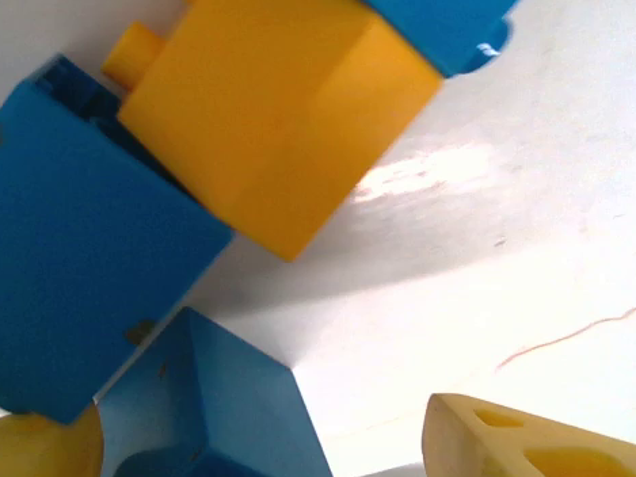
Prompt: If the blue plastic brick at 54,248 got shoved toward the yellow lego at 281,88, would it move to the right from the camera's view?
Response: Yes.

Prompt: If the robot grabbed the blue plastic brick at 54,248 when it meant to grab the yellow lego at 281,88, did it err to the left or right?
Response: Left.

